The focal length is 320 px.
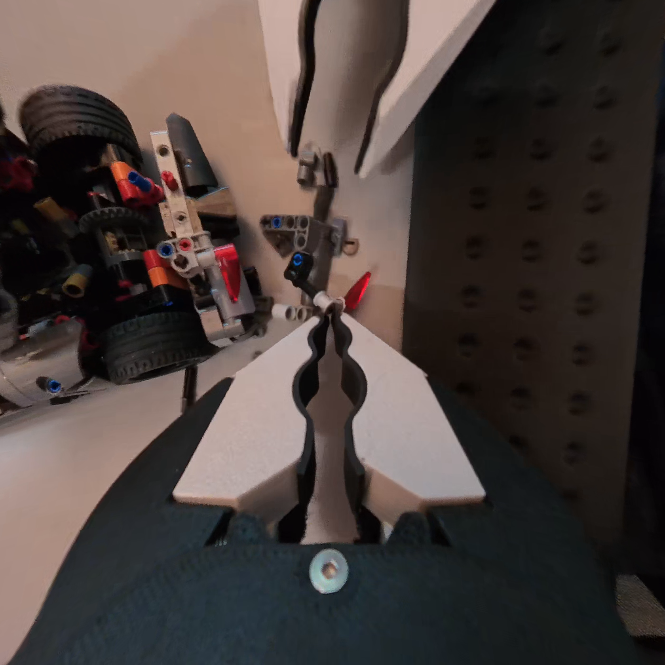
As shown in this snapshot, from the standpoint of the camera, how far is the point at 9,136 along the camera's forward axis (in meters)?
0.144

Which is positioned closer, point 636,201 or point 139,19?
point 636,201

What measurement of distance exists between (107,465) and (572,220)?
262 mm

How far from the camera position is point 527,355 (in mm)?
139

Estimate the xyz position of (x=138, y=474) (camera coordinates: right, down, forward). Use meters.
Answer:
(-0.041, 0.031, 0.066)

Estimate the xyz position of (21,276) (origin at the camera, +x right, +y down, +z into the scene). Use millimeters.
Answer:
(-137, -23, 142)

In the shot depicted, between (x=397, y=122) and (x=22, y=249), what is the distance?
0.535 ft

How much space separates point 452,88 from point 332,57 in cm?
6.6

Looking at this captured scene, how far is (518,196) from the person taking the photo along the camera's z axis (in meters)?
0.141

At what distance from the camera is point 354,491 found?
0.072 metres

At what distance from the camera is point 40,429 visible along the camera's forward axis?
179 millimetres

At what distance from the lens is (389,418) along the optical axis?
8.0cm

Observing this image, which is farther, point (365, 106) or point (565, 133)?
point (365, 106)

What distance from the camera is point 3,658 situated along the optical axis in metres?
0.177

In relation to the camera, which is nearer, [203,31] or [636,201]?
[636,201]

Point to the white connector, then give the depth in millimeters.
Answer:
(323, 298), 141 millimeters

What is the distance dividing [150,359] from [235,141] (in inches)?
4.78

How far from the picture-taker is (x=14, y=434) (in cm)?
18.0
